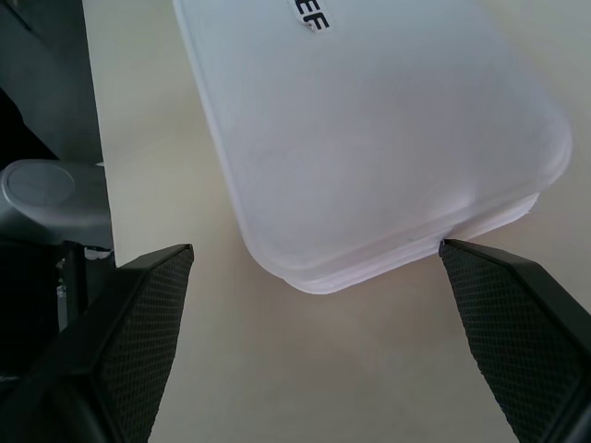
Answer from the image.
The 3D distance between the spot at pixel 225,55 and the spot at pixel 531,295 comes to 4.3 inches.
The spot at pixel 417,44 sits 4.2 inches from the camera.
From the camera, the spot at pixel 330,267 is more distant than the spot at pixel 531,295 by 1.0 inches.
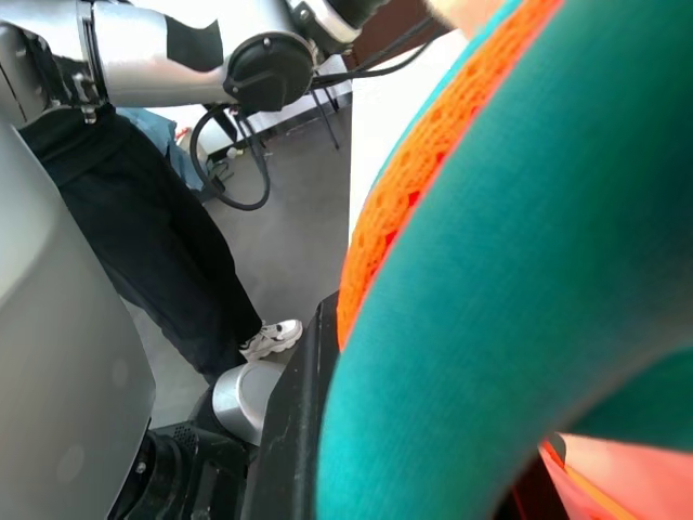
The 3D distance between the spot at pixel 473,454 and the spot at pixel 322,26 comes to 11.5 inches.
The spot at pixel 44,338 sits 5.1 inches from the camera.
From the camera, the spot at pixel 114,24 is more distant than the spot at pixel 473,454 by 8.5 inches.
